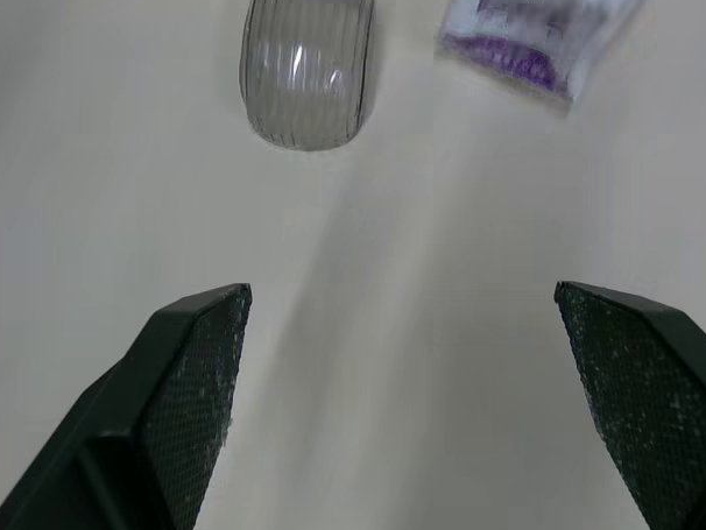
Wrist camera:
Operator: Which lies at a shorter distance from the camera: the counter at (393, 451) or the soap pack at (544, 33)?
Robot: The counter
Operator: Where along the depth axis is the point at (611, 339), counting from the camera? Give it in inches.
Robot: Roughly 3.1 inches
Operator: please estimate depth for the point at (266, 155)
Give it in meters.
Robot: Roughly 0.183 meters
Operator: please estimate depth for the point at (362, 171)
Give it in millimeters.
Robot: Roughly 181 millimeters
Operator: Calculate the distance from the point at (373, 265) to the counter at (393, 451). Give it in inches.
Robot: Roughly 2.5 inches
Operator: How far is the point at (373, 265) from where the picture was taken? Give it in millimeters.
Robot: Roughly 169 millimeters
